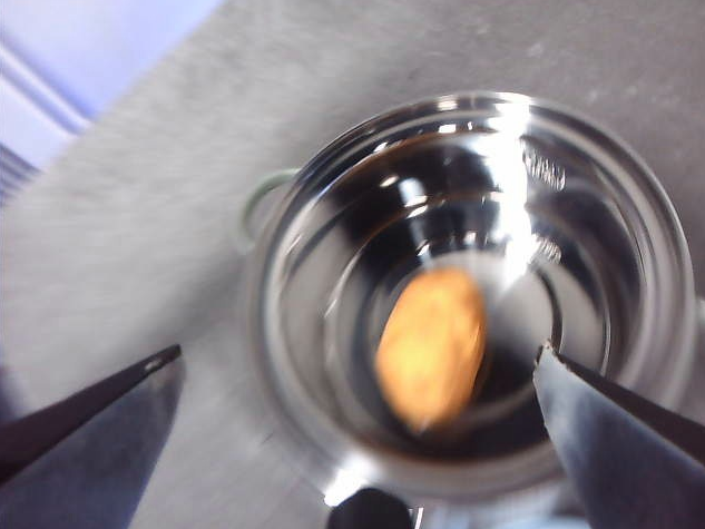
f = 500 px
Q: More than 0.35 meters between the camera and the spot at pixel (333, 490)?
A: No
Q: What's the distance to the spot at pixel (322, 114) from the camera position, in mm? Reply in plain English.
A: In this image, the depth of the spot at pixel (322, 114) is roughly 532 millimeters.
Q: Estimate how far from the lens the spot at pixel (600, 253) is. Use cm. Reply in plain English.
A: From the viewpoint of this photo, the spot at pixel (600, 253) is 28.9 centimeters away.
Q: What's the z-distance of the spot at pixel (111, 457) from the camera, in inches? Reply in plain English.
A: Along the camera's viewing axis, the spot at pixel (111, 457) is 3.9 inches out.
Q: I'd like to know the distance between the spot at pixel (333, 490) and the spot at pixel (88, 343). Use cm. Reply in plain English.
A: Going straight from the spot at pixel (333, 490) to the spot at pixel (88, 343) covers 34.0 centimeters.
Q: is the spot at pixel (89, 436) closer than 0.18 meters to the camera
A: Yes
